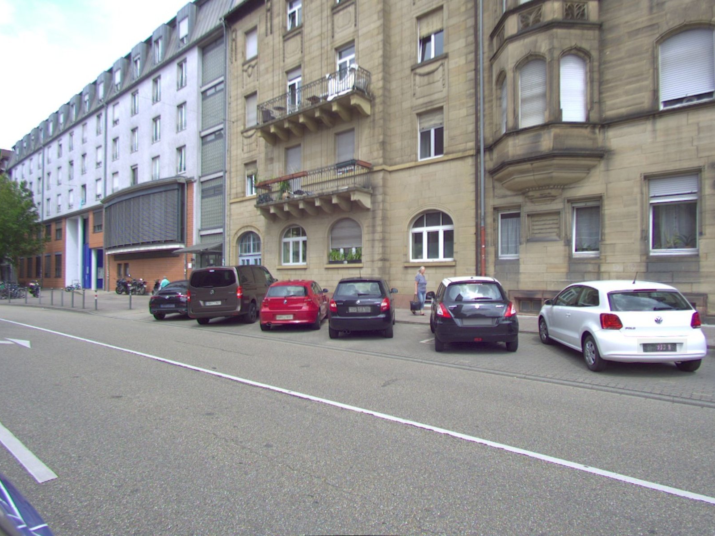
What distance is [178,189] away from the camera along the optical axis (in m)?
28.2

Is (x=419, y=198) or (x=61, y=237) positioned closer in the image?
(x=419, y=198)

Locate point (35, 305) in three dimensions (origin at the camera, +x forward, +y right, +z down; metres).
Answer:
(26.33, -19.09, 2.16)

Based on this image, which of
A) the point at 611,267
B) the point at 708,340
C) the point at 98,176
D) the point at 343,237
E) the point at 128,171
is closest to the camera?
the point at 708,340

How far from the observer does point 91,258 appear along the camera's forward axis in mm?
40695

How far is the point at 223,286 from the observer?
13.8m

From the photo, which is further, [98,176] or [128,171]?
[98,176]

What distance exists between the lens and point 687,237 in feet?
39.0

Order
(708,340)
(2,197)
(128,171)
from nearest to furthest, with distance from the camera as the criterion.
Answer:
(708,340)
(128,171)
(2,197)

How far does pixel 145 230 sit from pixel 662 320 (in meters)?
29.9

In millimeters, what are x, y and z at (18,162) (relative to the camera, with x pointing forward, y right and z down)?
(58271, -44490, -13489)

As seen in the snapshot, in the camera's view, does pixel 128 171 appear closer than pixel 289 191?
No

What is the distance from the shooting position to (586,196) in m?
12.9

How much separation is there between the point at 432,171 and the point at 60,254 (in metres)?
43.3

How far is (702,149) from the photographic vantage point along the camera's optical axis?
11.1 m

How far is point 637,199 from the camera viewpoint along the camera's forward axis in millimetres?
12048

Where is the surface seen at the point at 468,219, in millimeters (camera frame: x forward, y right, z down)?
(15284, 3812, -1593)

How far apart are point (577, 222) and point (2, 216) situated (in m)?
47.6

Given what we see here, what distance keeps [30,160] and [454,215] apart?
5786 cm

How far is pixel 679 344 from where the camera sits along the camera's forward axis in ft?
22.2

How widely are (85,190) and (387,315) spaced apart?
135 feet

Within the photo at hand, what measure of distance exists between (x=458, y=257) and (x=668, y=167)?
6.42 metres

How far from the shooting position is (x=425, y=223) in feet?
55.0
